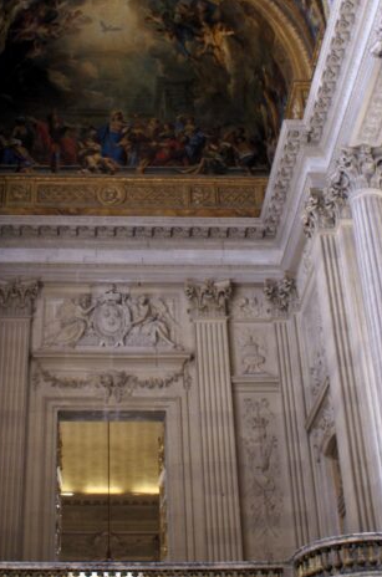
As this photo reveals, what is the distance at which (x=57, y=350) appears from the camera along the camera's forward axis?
2234cm

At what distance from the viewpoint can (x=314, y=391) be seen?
2134 cm

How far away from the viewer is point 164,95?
25.2m

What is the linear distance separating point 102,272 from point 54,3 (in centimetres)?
592

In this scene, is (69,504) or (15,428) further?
(69,504)

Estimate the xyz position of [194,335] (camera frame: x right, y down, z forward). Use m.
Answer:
(0.07, 0.89, 22.67)

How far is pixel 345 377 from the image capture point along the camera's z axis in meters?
18.5

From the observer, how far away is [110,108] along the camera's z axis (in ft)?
82.0

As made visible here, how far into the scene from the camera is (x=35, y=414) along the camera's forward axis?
21.8 m

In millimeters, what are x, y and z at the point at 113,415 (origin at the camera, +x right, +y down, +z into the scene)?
(-1466, 2391, 22146)

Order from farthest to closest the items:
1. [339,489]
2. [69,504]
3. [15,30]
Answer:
[69,504], [15,30], [339,489]

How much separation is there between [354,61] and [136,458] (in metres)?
12.1

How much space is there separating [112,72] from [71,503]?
34.7ft

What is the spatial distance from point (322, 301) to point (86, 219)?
586 cm

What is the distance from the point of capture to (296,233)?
71.1 ft

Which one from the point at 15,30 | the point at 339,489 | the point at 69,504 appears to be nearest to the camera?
the point at 339,489

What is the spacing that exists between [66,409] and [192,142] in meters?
6.53

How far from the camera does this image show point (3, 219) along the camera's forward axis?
23.1 m

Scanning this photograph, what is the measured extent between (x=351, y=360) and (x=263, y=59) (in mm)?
7727

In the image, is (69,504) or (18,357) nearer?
(18,357)

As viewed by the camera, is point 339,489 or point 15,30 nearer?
point 339,489

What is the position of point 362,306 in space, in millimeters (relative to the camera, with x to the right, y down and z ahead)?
(2707, 269, 18542)

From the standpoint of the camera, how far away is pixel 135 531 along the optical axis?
1131 inches
